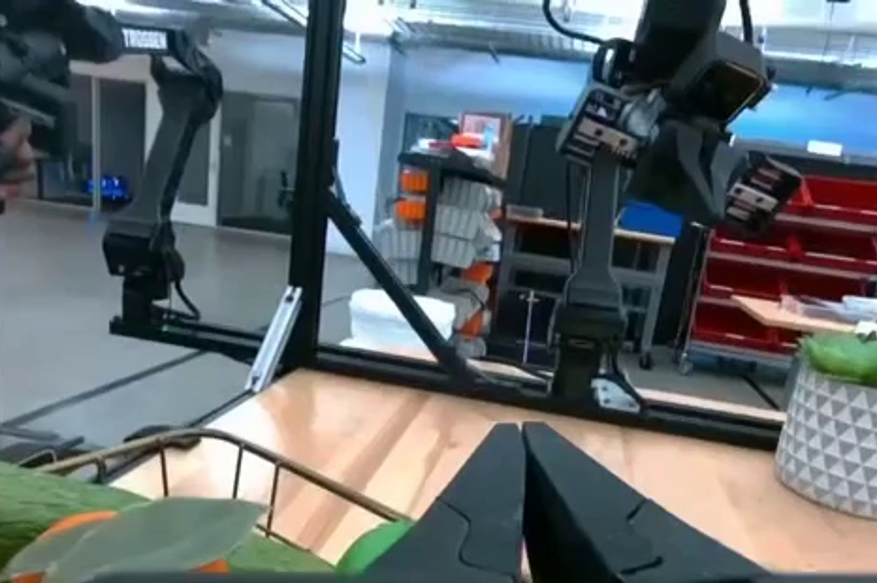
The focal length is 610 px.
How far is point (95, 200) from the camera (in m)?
5.101
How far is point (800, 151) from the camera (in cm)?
403.0
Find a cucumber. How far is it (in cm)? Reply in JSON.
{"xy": [34, 497], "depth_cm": 20.1}
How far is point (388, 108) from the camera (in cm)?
514.3
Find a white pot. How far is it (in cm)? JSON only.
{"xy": [862, 433], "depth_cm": 56.4}
